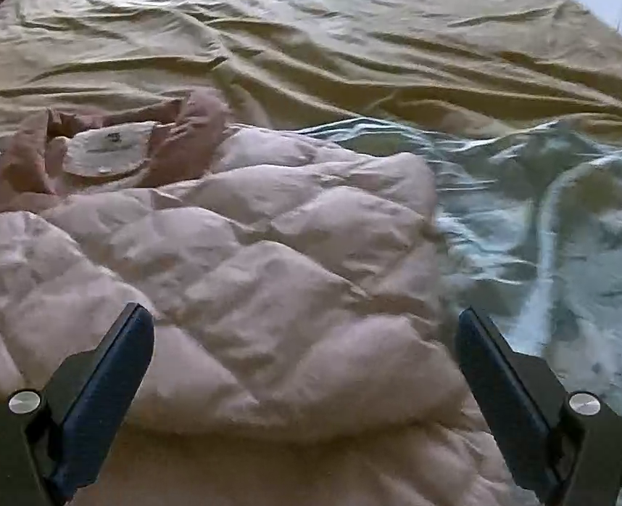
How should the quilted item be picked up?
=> Pinch a thick fold and lift gently.
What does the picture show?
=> A gripper's view of a puffy, pale pink quilted garment with a collar and label, lying beside a shiny bluish-green cloth and a wrinkled tan one.
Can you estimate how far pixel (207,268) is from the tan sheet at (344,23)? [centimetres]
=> 49.1
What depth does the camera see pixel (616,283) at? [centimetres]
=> 26.9
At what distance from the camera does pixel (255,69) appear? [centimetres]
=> 49.1
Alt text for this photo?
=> A folded pink quilted garment lies between two dark gripper fingers, with rumpled fabrics behind it.
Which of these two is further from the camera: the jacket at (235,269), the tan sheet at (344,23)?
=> tan sheet
